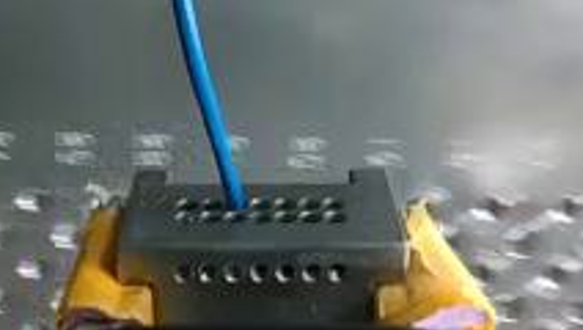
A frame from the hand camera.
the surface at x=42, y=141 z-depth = 8 in
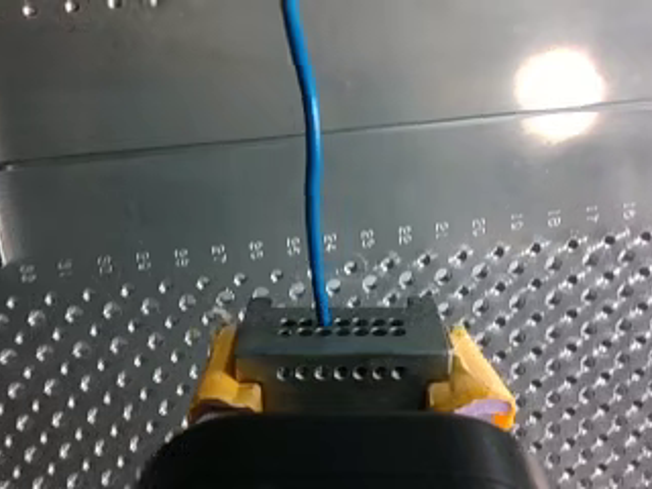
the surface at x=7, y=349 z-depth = 13 in
